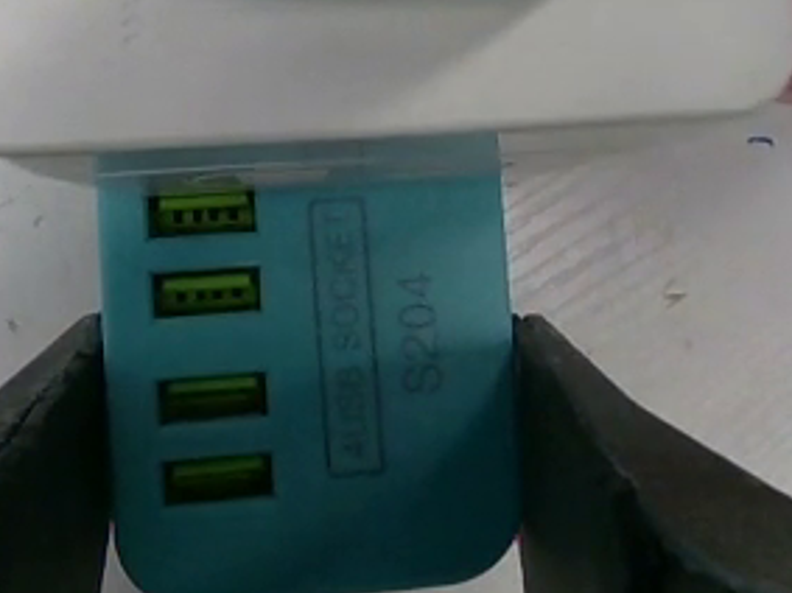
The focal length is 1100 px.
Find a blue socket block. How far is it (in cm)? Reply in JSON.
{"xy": [306, 339], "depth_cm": 12.8}
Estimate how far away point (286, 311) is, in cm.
12.8
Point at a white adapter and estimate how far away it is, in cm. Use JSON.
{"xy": [102, 46], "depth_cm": 7.0}
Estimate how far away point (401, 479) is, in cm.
12.8
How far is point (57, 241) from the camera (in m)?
0.16
